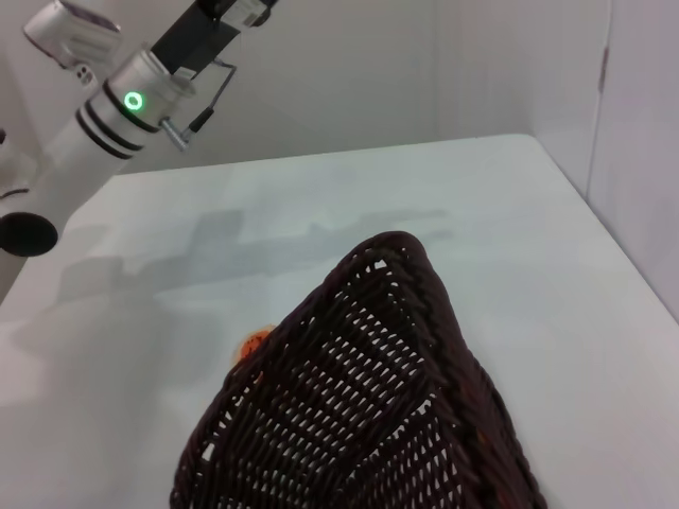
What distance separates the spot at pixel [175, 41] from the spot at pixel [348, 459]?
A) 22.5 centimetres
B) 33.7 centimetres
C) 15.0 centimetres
B) 33.7 centimetres

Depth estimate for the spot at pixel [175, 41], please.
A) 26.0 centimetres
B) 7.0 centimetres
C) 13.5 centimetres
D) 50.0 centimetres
D) 50.0 centimetres

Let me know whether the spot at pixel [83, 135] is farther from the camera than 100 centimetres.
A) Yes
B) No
B) No

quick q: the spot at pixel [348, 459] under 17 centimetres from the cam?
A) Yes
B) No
B) No

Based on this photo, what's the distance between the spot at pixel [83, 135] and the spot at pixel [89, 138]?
0.5 centimetres

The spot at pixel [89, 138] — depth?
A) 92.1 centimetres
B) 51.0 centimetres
B) 51.0 centimetres

